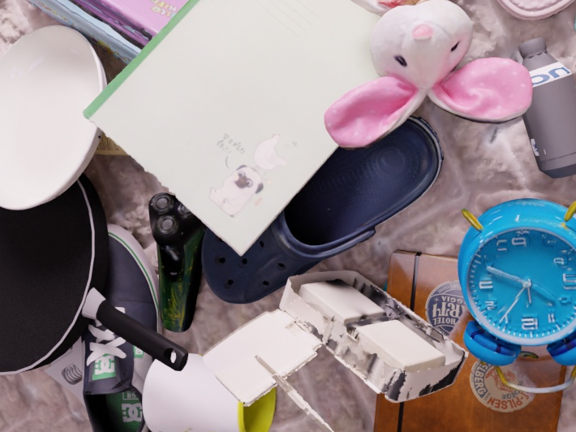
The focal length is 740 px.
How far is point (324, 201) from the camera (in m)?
0.61
